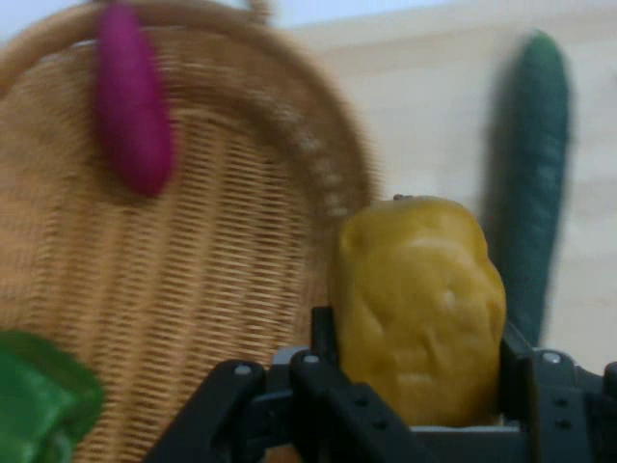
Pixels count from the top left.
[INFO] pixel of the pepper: (40,404)
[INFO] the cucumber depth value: 35.4 centimeters.
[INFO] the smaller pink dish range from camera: Can't see any smaller pink dish.
